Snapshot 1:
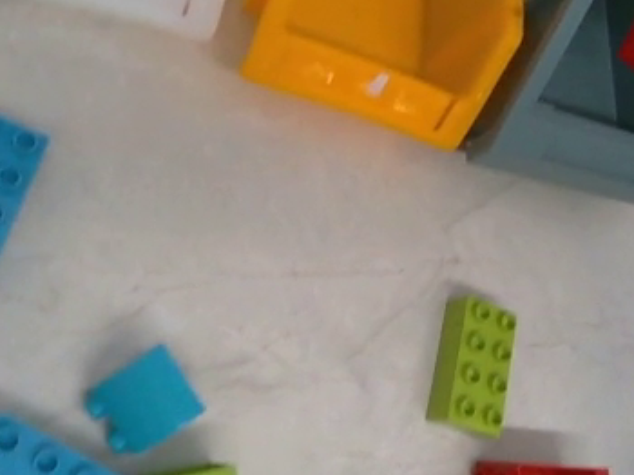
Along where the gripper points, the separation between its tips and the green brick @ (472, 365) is 20.7 cm.
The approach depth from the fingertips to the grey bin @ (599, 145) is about 28.3 cm.
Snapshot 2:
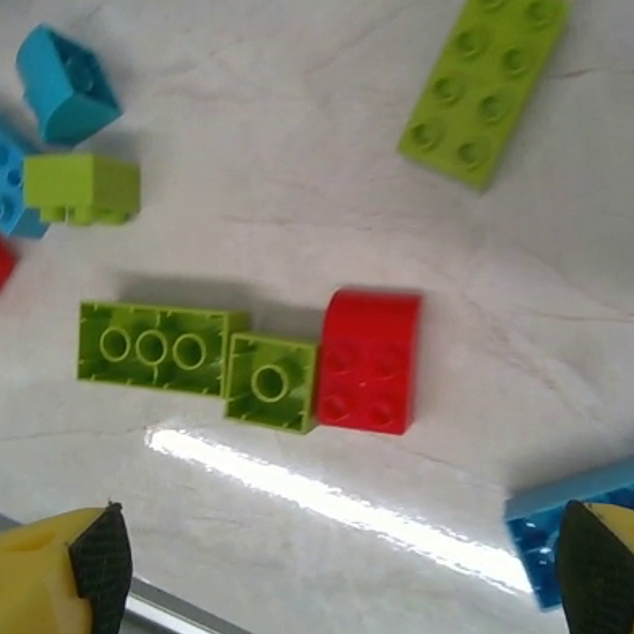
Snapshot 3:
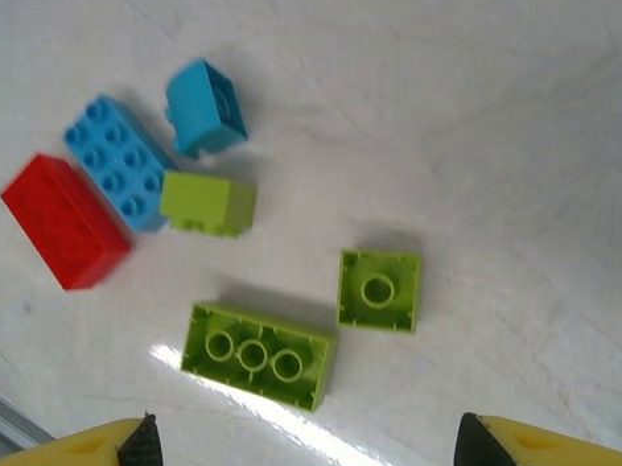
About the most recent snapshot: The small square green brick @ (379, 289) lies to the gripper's right.
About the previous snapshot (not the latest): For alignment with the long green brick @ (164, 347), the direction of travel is left.
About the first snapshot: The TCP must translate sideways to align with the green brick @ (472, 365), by 7.5 cm right.
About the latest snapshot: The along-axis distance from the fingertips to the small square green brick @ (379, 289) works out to 11.6 cm.
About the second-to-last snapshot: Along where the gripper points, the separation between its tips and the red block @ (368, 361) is 11.8 cm.
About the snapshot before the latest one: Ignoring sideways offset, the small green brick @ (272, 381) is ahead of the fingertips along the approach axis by 12.6 cm.
